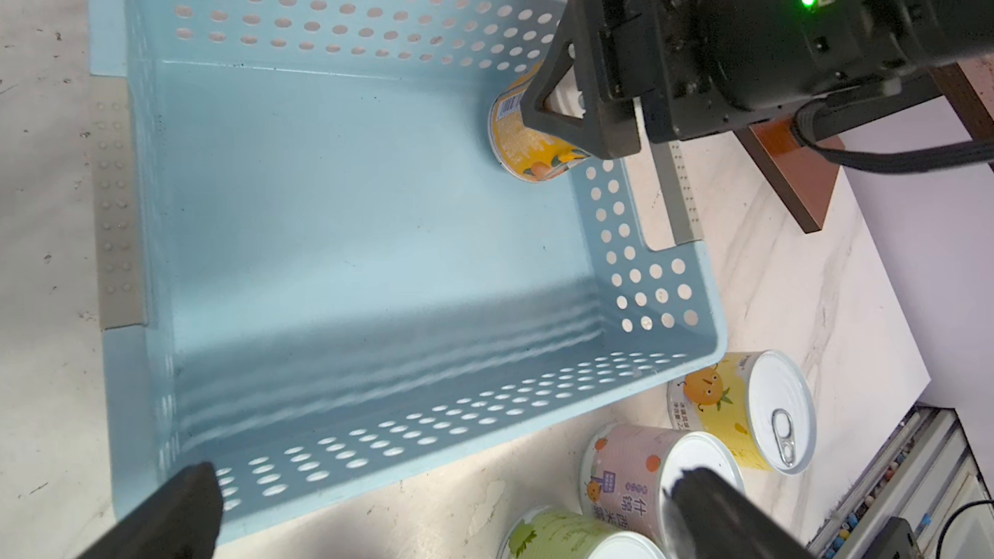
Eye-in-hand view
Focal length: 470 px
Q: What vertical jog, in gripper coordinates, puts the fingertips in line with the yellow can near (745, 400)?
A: down by 5.8 in
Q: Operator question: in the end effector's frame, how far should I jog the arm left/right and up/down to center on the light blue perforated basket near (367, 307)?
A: left by 1.8 in, down by 2.7 in
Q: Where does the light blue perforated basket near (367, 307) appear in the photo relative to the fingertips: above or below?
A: above
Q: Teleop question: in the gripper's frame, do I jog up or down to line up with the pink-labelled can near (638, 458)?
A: down
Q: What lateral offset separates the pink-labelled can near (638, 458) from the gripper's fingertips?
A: right by 4.3 in
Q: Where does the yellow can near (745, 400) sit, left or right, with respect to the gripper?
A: right
